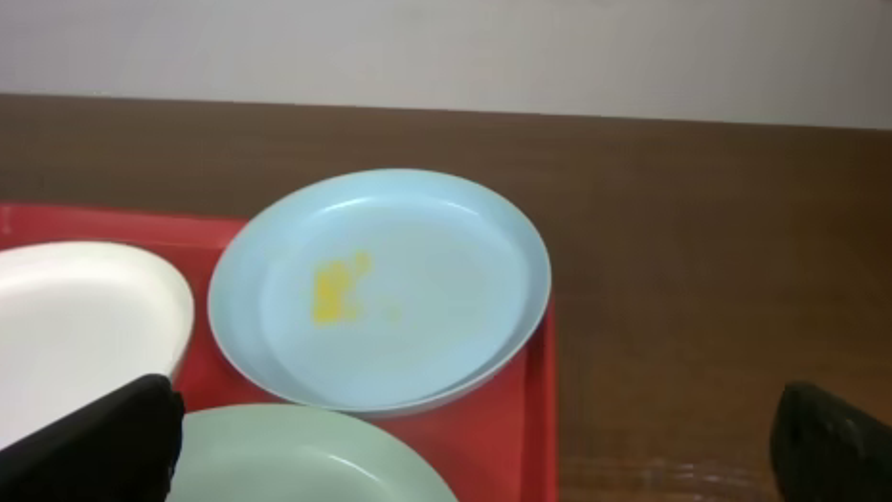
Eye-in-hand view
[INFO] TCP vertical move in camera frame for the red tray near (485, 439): down
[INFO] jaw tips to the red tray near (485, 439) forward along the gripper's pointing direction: 13.9 centimetres
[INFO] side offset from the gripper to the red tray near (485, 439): 0.5 centimetres right
